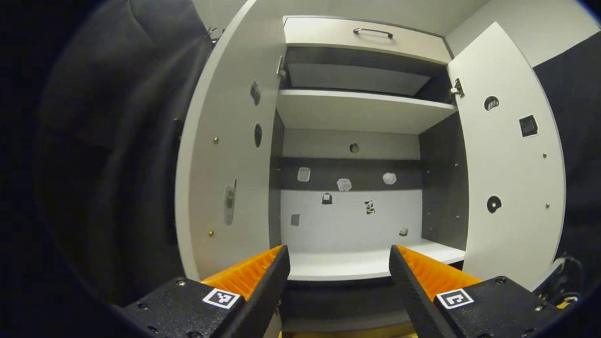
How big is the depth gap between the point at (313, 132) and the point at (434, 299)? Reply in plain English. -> The point at (313, 132) sits deeper in the scene than the point at (434, 299), by 61.7 cm.
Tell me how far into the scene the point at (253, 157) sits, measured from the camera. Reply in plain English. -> In this image, the depth of the point at (253, 157) is roughly 30.4 cm.
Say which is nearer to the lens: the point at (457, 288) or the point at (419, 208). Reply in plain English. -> The nearer to the camera, of the point at (457, 288) and the point at (419, 208), is the point at (457, 288).
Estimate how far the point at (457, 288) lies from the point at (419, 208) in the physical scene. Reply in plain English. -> Between the point at (419, 208) and the point at (457, 288), the distance is 64.9 cm.
